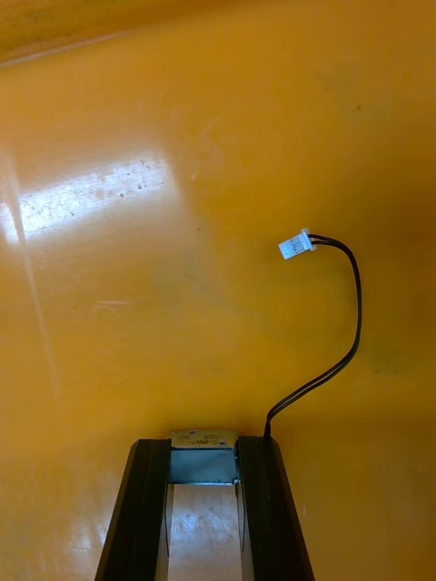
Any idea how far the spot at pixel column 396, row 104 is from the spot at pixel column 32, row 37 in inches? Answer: 4 inches
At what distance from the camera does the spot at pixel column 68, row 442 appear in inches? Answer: 4 inches
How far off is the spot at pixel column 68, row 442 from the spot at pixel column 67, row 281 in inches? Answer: 2 inches
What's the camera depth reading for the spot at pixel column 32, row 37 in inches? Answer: 4 inches
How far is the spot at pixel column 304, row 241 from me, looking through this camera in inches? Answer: 4 inches
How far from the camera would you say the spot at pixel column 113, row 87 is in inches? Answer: 4 inches
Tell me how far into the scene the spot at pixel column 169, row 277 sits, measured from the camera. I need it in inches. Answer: 4 inches
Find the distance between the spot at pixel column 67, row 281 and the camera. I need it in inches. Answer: 4 inches
